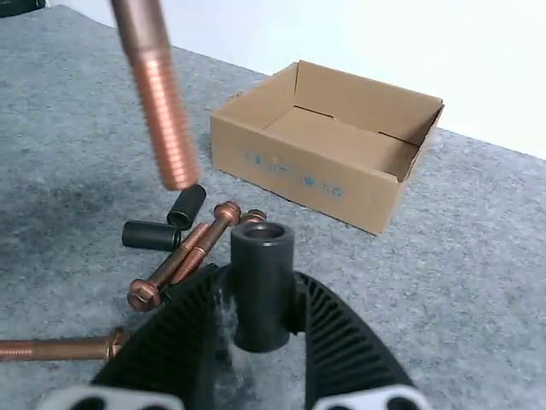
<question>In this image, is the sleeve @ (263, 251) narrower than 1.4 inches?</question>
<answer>yes</answer>
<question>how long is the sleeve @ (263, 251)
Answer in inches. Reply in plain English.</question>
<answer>Around 1.5 inches, longest side.</answer>
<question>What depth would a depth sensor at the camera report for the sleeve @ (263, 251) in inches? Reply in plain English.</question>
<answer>It's roughly 4.1 inches from the lens.</answer>
